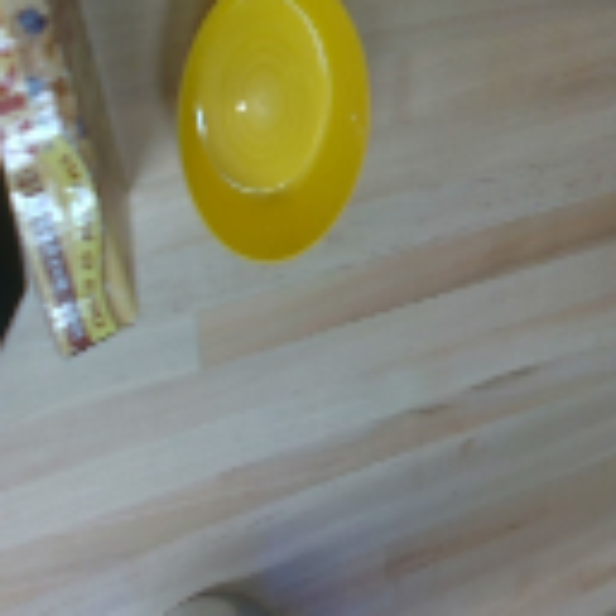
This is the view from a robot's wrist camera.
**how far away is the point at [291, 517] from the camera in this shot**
50.9 centimeters

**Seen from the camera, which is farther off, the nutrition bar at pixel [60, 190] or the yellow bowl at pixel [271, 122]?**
the yellow bowl

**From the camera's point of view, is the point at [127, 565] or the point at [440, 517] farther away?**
the point at [440, 517]

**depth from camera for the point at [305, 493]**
50.6 centimeters

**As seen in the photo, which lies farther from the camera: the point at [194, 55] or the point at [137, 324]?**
the point at [137, 324]

